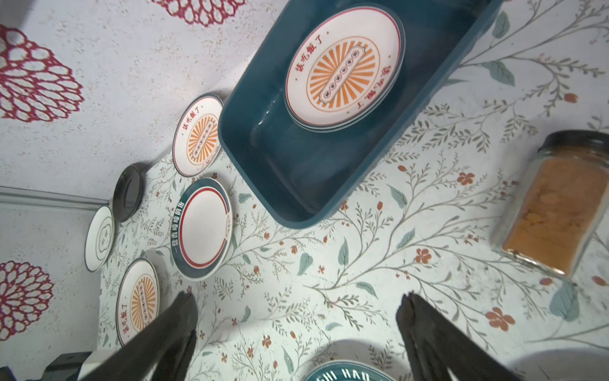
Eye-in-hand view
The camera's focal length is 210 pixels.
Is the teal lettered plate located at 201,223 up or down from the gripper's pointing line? down
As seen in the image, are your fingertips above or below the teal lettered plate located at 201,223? below
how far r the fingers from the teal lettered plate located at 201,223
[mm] 391
